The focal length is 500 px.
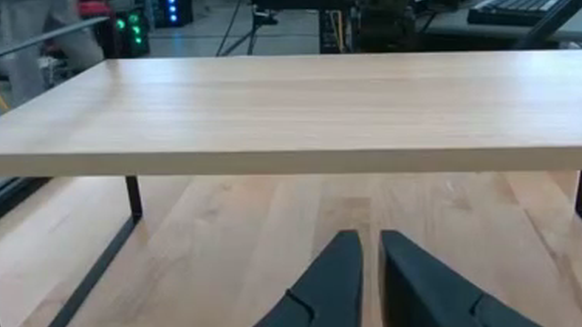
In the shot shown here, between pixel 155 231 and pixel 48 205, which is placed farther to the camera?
pixel 48 205

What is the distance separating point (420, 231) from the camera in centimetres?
41.4

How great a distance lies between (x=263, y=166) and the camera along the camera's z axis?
0.226 m

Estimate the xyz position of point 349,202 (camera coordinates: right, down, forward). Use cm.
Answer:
(5.5, 3.6, 46.6)

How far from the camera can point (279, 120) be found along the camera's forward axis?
251 mm

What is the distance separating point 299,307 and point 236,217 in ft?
1.271

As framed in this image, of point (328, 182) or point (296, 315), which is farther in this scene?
point (328, 182)

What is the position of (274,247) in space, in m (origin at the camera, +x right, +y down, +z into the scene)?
(-0.012, 0.067, 0.406)

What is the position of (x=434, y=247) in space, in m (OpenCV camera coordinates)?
(0.114, 0.067, 0.391)

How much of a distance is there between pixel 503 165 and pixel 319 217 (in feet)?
0.803

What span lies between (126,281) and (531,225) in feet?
1.082

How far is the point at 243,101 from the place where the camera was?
0.279 m

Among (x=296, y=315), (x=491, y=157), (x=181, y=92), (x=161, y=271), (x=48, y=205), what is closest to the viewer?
(x=296, y=315)

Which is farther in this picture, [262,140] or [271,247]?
[271,247]

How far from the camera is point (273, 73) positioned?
335 mm

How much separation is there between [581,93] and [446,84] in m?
0.074

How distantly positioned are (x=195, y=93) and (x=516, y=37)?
2.611 feet

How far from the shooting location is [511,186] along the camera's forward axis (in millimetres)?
475

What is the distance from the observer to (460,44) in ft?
3.237

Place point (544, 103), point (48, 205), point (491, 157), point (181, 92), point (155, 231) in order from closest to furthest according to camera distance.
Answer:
point (491, 157), point (544, 103), point (181, 92), point (155, 231), point (48, 205)

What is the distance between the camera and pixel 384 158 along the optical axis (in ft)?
0.718

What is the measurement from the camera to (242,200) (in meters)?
0.480
